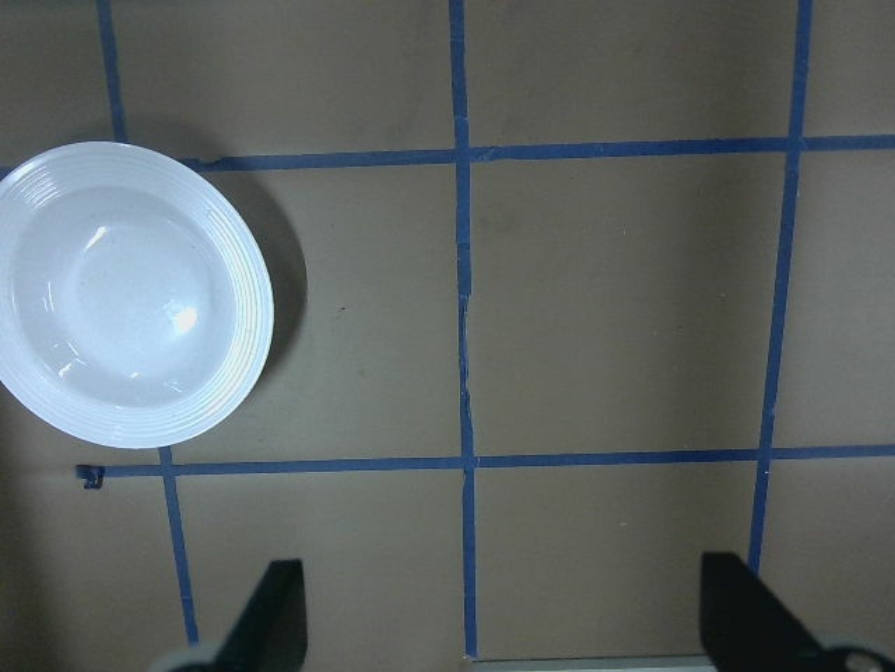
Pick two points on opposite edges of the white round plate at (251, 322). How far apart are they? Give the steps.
Physical size: about 22.2 cm
Opposite edges: (137, 146), (137, 448)
Size in the image = 448 - 146 = 302 px
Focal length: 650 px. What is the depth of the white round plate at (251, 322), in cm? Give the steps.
Depth = focal length * physical size / size in the image = 650 * 22.2 / 302 = 47.8 cm
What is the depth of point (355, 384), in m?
0.512
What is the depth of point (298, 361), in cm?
50.9
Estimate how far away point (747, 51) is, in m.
0.450
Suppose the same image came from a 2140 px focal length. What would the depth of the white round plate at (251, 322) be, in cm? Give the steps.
Depth = focal length * physical size / size in the image = 2140 * 22.2 / 302 = 157.3 cm
